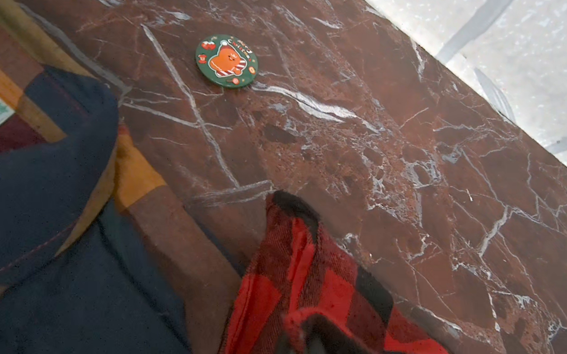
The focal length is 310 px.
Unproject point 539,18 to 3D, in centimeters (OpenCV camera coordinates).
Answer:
(29.3, -17.0, 33.0)

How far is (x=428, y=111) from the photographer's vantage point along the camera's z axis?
0.326 meters

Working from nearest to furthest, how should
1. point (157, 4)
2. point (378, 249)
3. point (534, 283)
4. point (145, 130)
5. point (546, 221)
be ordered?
point (145, 130), point (378, 249), point (157, 4), point (534, 283), point (546, 221)

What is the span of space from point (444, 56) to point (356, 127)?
227 millimetres

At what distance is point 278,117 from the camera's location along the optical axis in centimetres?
25.2

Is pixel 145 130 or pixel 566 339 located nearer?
pixel 145 130

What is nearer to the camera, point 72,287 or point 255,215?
point 72,287

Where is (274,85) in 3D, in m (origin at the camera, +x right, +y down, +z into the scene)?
(-0.007, -0.074, 0.265)

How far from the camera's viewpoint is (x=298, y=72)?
0.281 m

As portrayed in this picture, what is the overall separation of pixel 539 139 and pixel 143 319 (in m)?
0.524

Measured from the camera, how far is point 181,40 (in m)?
0.249

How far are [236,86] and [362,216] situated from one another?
13.9 centimetres

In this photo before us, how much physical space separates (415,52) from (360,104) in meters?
0.137

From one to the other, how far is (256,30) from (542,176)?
1.224 feet

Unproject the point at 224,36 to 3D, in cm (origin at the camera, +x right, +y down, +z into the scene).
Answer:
(-4.8, -11.0, 25.7)

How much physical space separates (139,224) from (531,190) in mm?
402

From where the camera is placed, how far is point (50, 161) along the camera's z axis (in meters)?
0.122

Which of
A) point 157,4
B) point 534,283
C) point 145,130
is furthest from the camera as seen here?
point 534,283

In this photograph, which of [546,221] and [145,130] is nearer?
[145,130]

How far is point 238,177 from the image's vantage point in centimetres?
21.9

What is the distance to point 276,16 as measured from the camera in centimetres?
30.2

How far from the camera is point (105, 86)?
154 millimetres

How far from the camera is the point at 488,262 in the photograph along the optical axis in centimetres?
27.0
